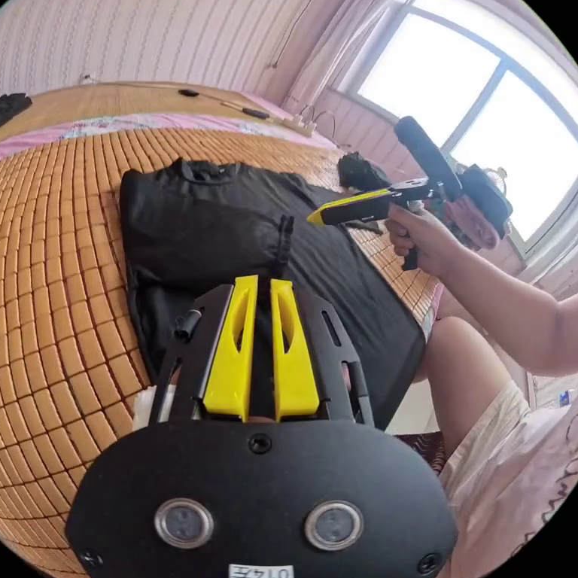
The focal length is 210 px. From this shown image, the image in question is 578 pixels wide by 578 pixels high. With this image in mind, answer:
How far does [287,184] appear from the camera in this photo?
54.5 centimetres

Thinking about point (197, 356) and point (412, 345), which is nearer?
point (197, 356)

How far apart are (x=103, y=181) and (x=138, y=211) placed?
0.139m

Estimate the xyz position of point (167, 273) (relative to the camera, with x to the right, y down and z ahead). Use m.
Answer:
(-0.163, -0.020, 0.256)

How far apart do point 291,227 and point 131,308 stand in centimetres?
34.2

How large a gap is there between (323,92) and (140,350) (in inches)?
100.45

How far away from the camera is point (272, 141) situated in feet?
2.583

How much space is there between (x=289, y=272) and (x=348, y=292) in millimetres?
129

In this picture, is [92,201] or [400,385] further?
[400,385]

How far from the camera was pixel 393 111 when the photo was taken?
4.678 feet

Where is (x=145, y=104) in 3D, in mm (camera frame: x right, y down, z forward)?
(-624, -830, 574)

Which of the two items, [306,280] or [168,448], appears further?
[306,280]

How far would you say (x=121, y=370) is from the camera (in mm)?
173

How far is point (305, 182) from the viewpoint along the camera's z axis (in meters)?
0.597

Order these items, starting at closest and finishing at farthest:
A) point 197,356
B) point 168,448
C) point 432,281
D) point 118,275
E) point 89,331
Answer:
point 168,448, point 197,356, point 89,331, point 118,275, point 432,281

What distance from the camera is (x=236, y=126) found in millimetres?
740

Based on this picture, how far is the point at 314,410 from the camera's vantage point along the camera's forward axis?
63 mm

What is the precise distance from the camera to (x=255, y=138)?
2.375 ft

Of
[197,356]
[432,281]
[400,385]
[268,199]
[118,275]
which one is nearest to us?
[197,356]

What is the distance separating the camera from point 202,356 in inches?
2.83

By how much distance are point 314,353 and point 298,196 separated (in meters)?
0.545

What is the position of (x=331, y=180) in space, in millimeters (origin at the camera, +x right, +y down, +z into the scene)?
(179, -433, 780)

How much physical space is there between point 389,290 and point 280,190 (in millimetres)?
379
